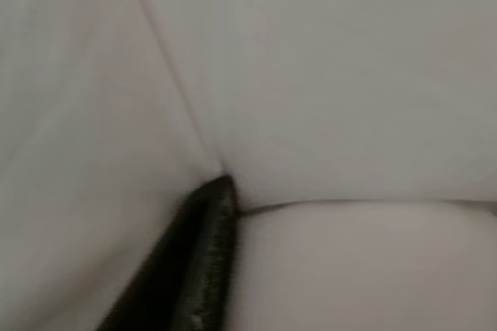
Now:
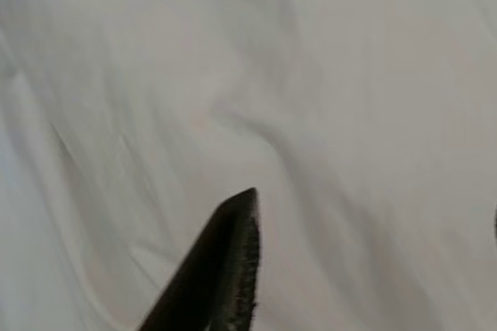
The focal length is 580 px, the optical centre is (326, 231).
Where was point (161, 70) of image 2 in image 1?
out of view
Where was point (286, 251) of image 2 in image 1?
out of view
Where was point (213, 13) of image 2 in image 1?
out of view
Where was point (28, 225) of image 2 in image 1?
out of view
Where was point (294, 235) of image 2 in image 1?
out of view
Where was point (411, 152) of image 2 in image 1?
out of view
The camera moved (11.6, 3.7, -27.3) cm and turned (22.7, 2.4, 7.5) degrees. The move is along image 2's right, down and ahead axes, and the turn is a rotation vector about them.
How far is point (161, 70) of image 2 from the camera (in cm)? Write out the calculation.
Same point in image 1: out of view, so can't triangulate
Estimated depth ≈ 30.2 cm
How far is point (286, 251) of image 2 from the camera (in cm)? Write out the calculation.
Same point in image 1: out of view, so can't triangulate
Estimated depth ≈ 28.4 cm
